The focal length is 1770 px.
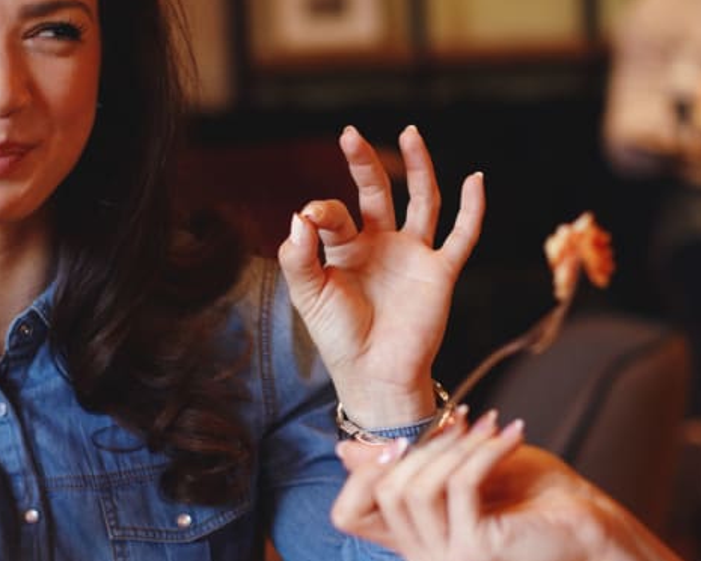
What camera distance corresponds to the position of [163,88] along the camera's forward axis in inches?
72.9

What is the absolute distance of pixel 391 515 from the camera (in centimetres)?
114

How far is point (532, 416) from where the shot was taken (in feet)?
8.86

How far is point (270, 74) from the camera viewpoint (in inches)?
250

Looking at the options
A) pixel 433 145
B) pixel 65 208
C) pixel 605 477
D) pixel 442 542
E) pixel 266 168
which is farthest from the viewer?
pixel 433 145

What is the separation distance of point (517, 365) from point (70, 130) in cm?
164

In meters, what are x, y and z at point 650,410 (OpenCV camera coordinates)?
(0.44, 0.19, 2.63)

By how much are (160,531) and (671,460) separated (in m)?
1.20

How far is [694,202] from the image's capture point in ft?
17.4

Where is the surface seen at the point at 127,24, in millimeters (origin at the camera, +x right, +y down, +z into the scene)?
(-232, -265, 1833)

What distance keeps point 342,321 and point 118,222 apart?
39 centimetres

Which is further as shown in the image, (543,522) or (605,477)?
(605,477)

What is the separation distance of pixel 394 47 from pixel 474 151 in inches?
25.2

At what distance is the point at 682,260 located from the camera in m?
5.35

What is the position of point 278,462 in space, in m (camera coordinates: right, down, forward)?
(-0.07, 0.18, 1.79)

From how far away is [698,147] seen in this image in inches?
188

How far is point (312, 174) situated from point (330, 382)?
5.94 ft

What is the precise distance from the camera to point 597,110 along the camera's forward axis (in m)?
6.21

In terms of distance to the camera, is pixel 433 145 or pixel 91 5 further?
pixel 433 145

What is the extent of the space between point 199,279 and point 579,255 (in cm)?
56

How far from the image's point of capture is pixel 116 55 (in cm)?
185

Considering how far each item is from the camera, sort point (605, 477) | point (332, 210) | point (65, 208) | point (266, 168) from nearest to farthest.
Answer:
point (332, 210)
point (65, 208)
point (605, 477)
point (266, 168)

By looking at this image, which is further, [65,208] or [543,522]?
[65,208]
